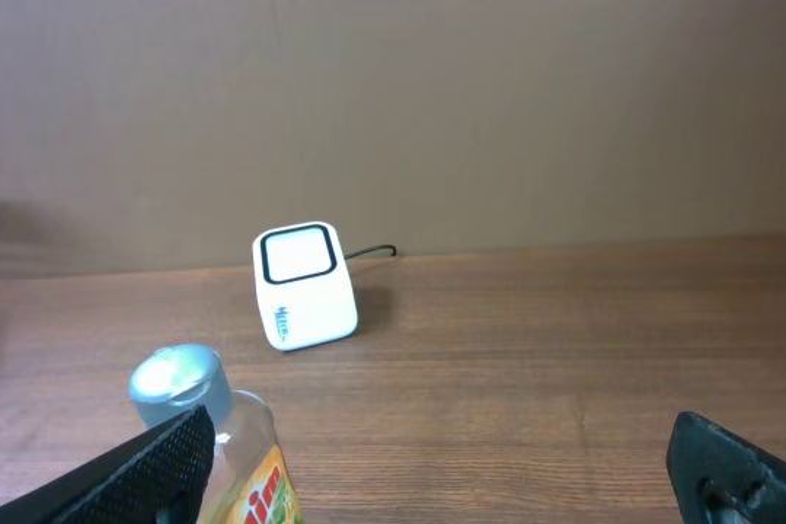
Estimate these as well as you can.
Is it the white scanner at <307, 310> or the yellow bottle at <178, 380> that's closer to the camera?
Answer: the yellow bottle
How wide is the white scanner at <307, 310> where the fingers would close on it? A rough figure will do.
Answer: 9 cm
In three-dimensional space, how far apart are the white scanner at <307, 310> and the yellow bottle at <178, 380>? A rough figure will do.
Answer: 28 cm
